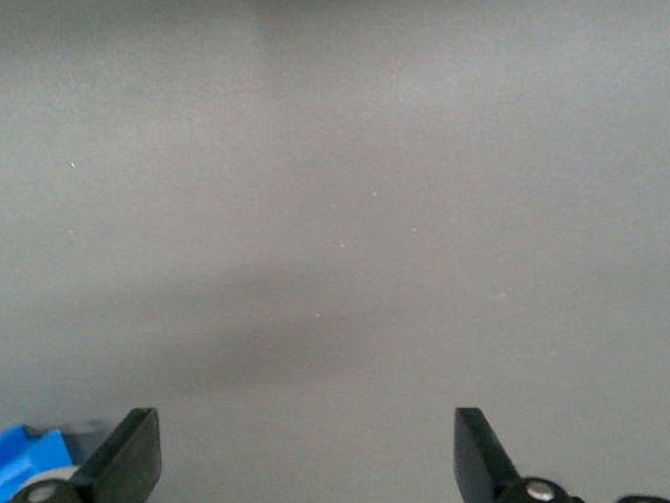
Operator: What's the depth to point 237,329?
Robot: 0.528 meters.
Operator: Say which is nearer to the lens: point 465,94 or point 521,463.
Robot: Point 465,94, it seems.
Operator: Measure point 160,258 to point 327,330, straight line.
Robot: Around 0.186 meters.
Operator: depth of point 537,38
Robot: It's 0.457 meters away.
